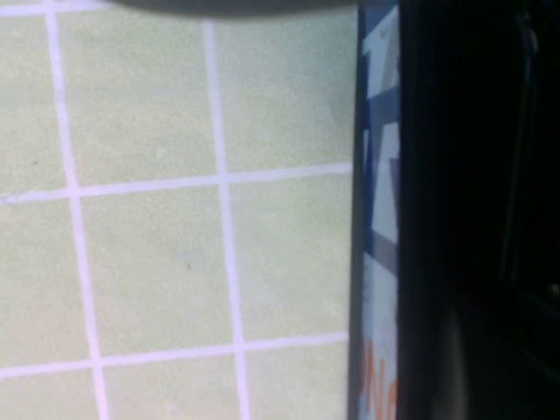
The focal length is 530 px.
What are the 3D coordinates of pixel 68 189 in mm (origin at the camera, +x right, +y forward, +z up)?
(-57, 143, 5)

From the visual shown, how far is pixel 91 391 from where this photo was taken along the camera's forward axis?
151 mm

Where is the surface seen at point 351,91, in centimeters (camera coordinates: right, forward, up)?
(1.9, 14.5, 3.2)

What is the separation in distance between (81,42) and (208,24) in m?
0.03

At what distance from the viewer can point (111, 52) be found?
14.1cm

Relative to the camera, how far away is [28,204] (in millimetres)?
143

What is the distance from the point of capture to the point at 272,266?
0.490 ft

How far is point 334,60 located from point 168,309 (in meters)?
0.08

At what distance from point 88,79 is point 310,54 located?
0.06 metres

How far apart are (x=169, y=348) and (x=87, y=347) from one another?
0.074 feet

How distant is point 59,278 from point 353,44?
0.10 meters

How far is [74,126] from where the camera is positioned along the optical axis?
0.466 feet

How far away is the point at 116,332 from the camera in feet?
0.49

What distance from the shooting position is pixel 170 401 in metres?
0.15

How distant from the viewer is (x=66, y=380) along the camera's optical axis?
0.15 m

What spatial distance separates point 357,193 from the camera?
148mm

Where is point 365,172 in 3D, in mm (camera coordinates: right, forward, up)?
(23, 145, 10)
